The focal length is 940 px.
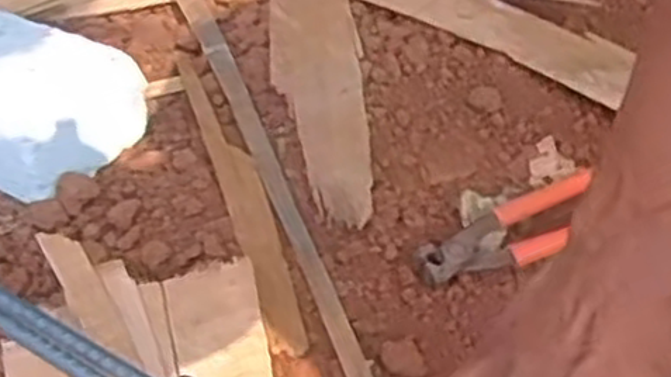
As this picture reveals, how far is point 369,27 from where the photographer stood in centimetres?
78.1

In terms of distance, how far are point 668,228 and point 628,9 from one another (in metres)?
0.454

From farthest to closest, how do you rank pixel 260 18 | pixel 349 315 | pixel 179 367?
pixel 260 18
pixel 349 315
pixel 179 367

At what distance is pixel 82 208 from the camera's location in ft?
2.100

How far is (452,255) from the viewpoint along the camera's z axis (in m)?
0.637

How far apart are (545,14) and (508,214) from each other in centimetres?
21.5

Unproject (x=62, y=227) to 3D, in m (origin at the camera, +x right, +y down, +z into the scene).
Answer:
(-0.186, 0.027, 0.636)

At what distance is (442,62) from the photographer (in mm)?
751

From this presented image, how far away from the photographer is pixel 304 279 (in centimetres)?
61.4

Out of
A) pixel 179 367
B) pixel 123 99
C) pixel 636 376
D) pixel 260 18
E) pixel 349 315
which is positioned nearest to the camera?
pixel 636 376

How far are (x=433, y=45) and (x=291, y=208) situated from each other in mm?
196

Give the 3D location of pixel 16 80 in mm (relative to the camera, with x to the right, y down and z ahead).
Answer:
(-223, -75, 656)

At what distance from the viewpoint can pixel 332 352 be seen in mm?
577

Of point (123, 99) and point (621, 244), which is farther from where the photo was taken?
point (123, 99)

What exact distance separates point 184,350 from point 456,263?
7.90 inches

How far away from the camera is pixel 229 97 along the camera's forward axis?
74.3cm

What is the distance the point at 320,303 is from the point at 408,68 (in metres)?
0.232

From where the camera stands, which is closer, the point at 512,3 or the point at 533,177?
the point at 533,177

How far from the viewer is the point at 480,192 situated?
68.7cm

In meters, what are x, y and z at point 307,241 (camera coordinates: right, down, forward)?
(-0.019, 0.036, 0.640)

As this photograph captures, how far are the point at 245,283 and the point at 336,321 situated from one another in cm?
7.7

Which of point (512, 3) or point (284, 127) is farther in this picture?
point (512, 3)

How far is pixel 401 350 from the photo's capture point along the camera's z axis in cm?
59.2
